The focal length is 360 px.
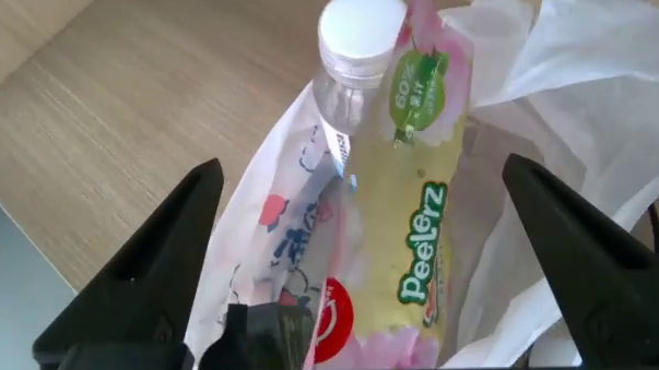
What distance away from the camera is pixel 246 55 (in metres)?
0.396

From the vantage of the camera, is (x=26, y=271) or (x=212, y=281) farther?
(x=26, y=271)

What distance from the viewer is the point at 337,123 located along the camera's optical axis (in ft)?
0.596

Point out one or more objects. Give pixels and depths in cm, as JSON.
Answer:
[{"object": "bottle", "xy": [351, 57], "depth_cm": 14.9}]

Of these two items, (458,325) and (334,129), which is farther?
(458,325)

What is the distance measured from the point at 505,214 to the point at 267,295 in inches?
8.48

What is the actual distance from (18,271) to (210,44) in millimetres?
1182

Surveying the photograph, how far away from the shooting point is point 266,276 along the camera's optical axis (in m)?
0.308

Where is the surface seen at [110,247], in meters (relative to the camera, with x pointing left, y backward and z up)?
(0.209, -0.340, -0.060)

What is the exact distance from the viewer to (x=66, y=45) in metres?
0.442

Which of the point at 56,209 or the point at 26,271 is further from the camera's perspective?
the point at 26,271

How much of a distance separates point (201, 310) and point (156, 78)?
283 mm

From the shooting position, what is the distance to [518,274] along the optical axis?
285 millimetres

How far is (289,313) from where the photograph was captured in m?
0.227

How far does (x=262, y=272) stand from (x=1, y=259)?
4.292 feet

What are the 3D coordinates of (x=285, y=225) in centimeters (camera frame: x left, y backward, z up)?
(3.7, -30.4, -3.4)

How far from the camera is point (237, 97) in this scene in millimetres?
379

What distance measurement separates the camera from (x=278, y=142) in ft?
0.874
